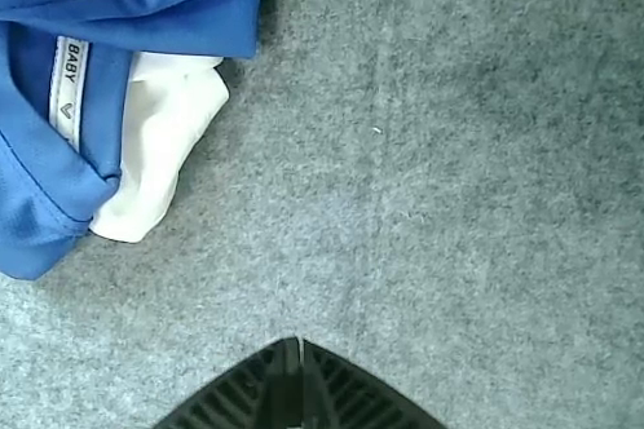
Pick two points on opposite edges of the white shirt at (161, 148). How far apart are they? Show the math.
True size ~ 7.6 cm
Endpoints: (136, 242), (187, 57)
Size in the image = sqrt((187 - 136)**2 + (242 - 57)**2) = 192 px
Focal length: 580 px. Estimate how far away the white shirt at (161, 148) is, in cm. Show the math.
Depth = focal length * true size / size in the image = 580 * 7.6 / 192 = 23.0 cm
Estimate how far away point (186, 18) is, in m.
0.208
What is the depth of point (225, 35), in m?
0.212
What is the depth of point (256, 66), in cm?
23.5
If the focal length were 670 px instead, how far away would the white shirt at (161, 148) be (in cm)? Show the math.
Depth = focal length * true size / size in the image = 670 * 7.6 / 192 = 26.5 cm
